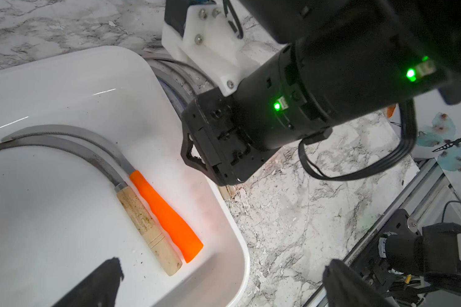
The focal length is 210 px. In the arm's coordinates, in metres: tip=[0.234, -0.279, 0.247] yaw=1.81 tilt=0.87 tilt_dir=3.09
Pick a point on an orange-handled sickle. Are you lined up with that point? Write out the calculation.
Orange-handled sickle: at (183, 237)
Going straight down, the gripper lands at: (168, 242)
Error right in the picture ≈ 0.021 m
Error up in the picture ≈ 0.006 m
Picture right, in the arm's axes = (cos(yaw), sin(yaw)) = (cos(1.81), sin(1.81)) = (-0.237, 0.972)
Picture up, in the arm's axes = (-sin(yaw), cos(yaw)) = (-0.972, -0.237)
Move = error right × picture right + error up × picture up = 0.021 × (-0.237, 0.972) + 0.006 × (-0.972, -0.237) = (-0.011, 0.019) m
Goal = tip + move = (0.234, -0.279) + (-0.011, 0.019) = (0.223, -0.260) m
Length of the move = √((-0.011)² + 0.019²) = 0.022 m
Lined up (within 0.02 m)? 0.022 ≥ 0.02, so no
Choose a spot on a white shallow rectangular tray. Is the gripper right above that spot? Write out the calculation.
White shallow rectangular tray: at (29, 220)
Going straight down, the gripper lands at: (168, 242)
Error right in the picture ≈ -0.173 m
Error up in the picture ≈ 0.026 m
Picture right, in the arm's axes = (cos(yaw), sin(yaw)) = (cos(1.81), sin(1.81)) = (-0.237, 0.972)
Picture up, in the arm's axes = (-sin(yaw), cos(yaw)) = (-0.972, -0.237)
Move = error right × picture right + error up × picture up = -0.173 × (-0.237, 0.972) + 0.026 × (-0.972, -0.237) = (0.016, -0.174) m
Goal = tip + move = (0.234, -0.279) + (0.016, -0.174) = (0.250, -0.453) m
Length of the move = √(0.016² + (-0.174)²) = 0.175 m
Lined up (within 0.02 m)? 0.175 ≥ 0.02, so no
